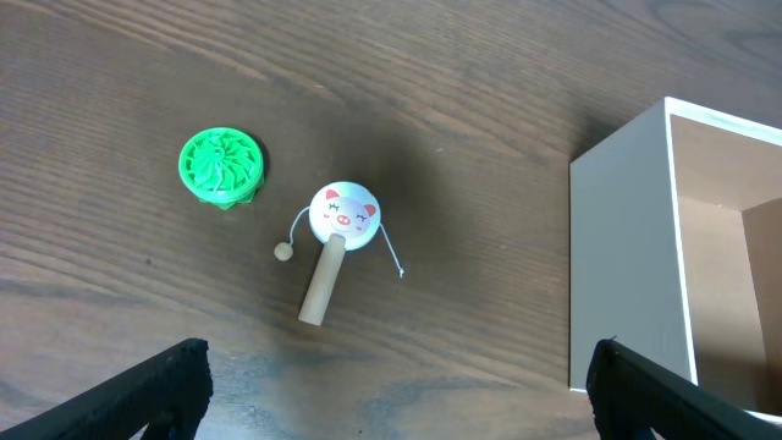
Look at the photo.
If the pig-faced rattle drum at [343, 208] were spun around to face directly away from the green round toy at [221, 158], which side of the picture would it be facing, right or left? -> right
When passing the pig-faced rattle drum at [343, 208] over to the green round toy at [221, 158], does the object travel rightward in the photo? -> no
